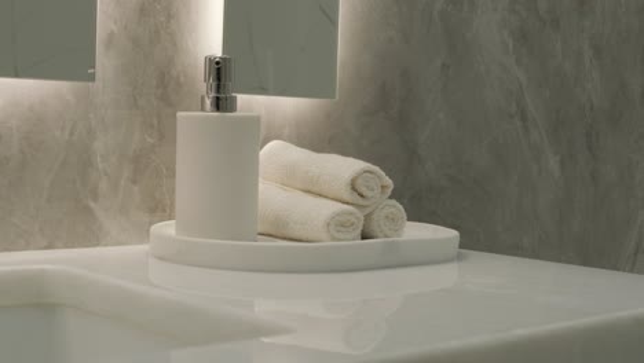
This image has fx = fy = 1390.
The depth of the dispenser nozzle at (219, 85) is 1.37 metres.
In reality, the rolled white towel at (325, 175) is 0.04 metres wide.
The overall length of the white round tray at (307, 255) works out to 0.29 metres.
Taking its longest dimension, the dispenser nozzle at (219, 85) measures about 0.06 metres.
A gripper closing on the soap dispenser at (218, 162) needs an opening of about 0.08 metres.
